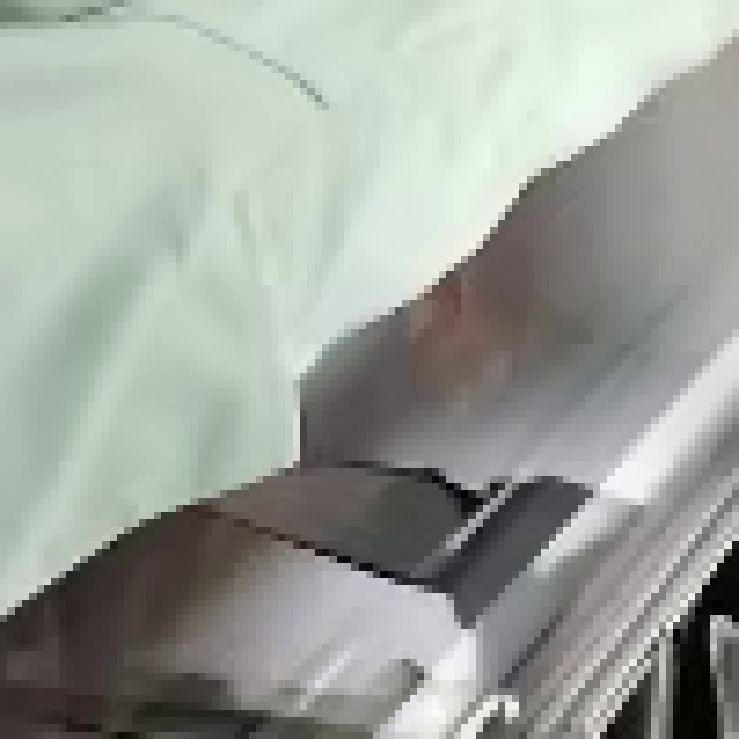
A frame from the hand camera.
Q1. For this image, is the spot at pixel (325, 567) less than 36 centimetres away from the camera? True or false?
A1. false

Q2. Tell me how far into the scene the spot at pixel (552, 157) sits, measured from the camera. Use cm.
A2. 52.6 centimetres

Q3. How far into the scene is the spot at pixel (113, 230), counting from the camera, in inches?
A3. 13.4 inches

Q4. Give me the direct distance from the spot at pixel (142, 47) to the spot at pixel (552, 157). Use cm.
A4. 21.0 centimetres

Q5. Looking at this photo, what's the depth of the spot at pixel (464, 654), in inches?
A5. 24.5 inches

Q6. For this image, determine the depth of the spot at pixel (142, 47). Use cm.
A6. 34.1 centimetres

